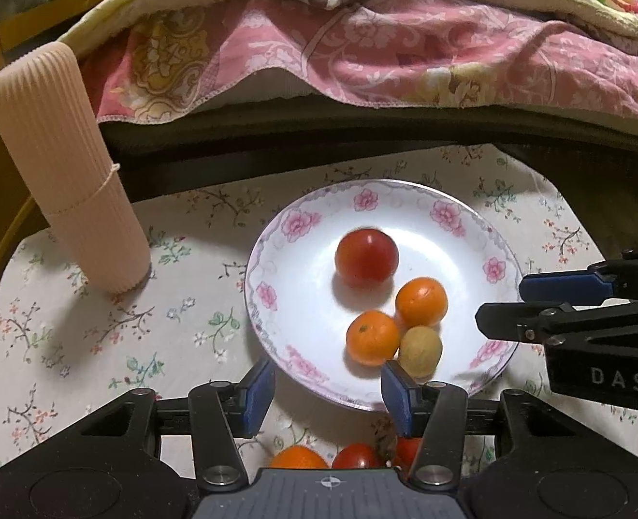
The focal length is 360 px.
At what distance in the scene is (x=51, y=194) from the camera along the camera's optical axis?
0.556 ft

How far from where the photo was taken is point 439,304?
20.9 centimetres

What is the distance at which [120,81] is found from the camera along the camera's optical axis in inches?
8.35

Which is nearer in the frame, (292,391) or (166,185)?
(292,391)

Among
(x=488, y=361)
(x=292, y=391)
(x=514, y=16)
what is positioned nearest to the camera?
(x=488, y=361)

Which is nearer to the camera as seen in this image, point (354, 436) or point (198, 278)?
point (354, 436)

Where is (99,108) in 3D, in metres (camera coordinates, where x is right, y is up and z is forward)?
(-0.166, 0.117, 0.220)

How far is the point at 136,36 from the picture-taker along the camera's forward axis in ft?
0.71

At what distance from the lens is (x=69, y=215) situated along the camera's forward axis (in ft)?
0.60

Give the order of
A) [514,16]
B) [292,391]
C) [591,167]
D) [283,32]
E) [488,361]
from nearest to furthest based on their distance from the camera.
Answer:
[488,361], [292,391], [283,32], [514,16], [591,167]

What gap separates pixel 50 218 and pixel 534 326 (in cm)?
27.2

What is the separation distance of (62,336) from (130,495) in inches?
9.88

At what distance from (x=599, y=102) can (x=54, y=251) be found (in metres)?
0.57

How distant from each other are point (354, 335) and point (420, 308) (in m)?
0.04

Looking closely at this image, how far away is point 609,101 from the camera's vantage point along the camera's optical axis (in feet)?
0.88

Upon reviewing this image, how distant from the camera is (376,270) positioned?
22.6 cm

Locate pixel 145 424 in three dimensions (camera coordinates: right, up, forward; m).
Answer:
(-0.041, -0.038, 0.072)

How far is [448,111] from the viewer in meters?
0.30

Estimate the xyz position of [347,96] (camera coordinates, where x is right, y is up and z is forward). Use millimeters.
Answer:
(20, 119, 244)

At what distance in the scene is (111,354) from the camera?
0.723 feet

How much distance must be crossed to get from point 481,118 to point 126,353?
361 millimetres

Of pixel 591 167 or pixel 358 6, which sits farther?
pixel 591 167

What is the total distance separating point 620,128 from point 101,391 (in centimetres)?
58.8
